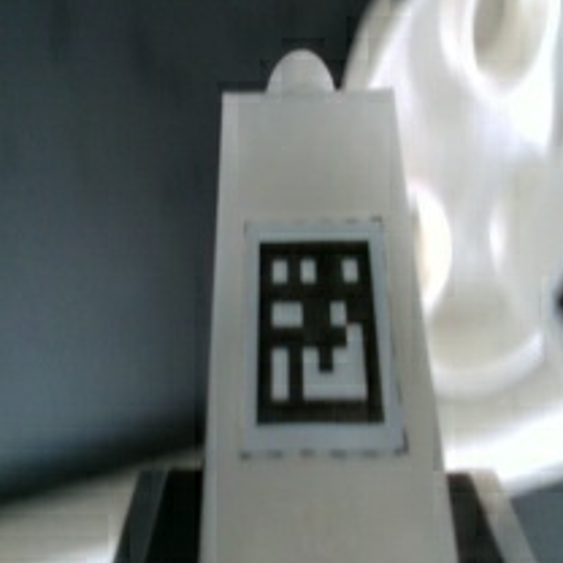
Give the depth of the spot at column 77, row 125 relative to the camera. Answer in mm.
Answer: approx. 171mm
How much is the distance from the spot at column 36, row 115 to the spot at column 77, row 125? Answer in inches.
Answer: approx. 0.6in
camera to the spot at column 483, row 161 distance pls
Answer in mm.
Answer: approx. 171mm
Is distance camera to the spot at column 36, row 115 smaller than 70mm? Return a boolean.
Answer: false
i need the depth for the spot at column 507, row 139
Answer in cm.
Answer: approx. 17.0cm
